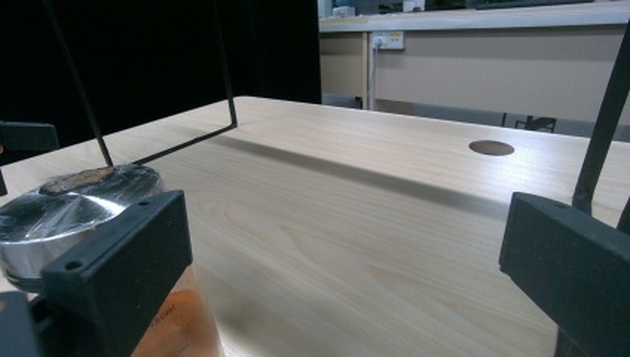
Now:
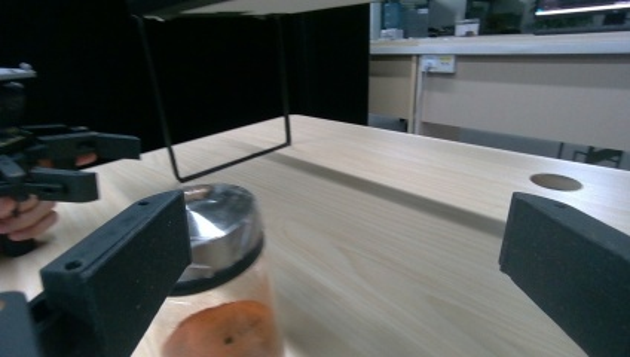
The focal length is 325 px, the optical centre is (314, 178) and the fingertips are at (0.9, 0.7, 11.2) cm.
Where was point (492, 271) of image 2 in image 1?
[432, 236]
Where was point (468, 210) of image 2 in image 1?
[414, 181]
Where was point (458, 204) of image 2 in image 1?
[405, 176]
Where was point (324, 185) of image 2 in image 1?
[274, 166]
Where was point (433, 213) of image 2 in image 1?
[377, 185]
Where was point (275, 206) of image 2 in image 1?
[218, 189]
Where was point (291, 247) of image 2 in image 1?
[233, 230]
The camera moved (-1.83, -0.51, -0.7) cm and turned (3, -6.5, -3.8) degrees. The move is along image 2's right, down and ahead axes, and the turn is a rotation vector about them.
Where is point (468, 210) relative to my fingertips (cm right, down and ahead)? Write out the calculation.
Match in image 1: (414, 181)
Lens distortion: small, but the shift is too small to rely on once the turn is undone
Depth ≈ 30.7 cm
Right of the camera ≈ 14.7 cm
Down from the camera ≈ 3.0 cm
From the fingertips = (right, down, depth) − fingertips = (14.7, 3.0, 30.7) − (0.9, 0.7, 11.2) = (13.8, 2.3, 19.5) cm
Between the fingers? no
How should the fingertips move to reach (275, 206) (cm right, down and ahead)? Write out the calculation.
Match in image 1: (218, 189)
Lens distortion: small
Without the rotation = (218, 189) rotated by (-3, 6.5, 3.8) degrees = (256, 201)
Parallax in x = 256 − 275 = -19 px
Pixels from centre = 256 − 314 = -58 px
Depth = (focal length × move right − pixels from centre × move ahead) ÷ parallax = (325 × (-1.83) − (-58) × (-0.7)) ÷ (-19) = (-594.75 − 40.6) ÷ (-19) = -635.35 ÷ (-19) = 33.4 cm
Right of the camera = (x − centre x) × depth ÷ focal length = (275 − 314) × 33.4 ÷ 325 = -4.0 cm
Down from the camera = (y − centre y) × depth ÷ focal length = (206 − 178) × 33.4 ÷ 325 = 2.9 cm
From the fingertips = (right, down, depth) − fingertips = (-4.0, 2.9, 33.4) − (0.9, 0.7, 11.2) = (-4.9, 2.2, 22.2) cm
Between the fingers? no
